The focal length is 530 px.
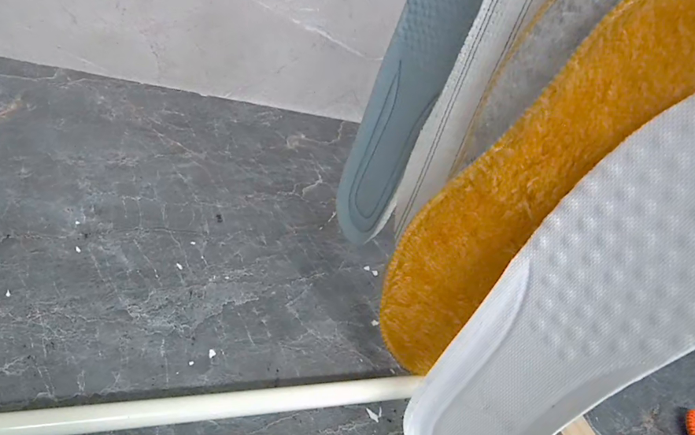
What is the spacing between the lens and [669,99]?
26.1 centimetres

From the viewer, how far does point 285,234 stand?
440mm

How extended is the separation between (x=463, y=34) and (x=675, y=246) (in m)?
0.149

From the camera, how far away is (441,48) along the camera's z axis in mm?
343

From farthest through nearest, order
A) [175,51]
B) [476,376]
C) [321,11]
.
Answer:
[321,11], [175,51], [476,376]

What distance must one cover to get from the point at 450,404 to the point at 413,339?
59 mm

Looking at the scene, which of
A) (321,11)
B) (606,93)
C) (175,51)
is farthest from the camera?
(321,11)

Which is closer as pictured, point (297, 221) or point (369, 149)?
point (369, 149)

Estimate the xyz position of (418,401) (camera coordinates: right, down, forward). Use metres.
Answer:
(0.036, 0.097, 0.313)

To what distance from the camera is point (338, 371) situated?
367 mm

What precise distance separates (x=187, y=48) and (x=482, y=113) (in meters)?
0.322

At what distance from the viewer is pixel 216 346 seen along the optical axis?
13.07 inches

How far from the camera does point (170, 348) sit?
0.313 meters

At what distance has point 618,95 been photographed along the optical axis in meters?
0.270

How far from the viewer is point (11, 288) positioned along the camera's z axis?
285mm

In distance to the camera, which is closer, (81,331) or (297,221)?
(81,331)

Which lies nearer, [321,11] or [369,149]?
[369,149]

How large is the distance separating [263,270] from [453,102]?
16.6 cm

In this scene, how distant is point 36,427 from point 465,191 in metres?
0.252

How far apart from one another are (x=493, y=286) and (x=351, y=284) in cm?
13.8

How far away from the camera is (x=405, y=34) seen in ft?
1.174

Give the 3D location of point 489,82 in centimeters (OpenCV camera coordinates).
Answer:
(6.8, -6.5, 31.6)

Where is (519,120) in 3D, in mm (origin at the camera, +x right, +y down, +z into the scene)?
(78, -43, 298)
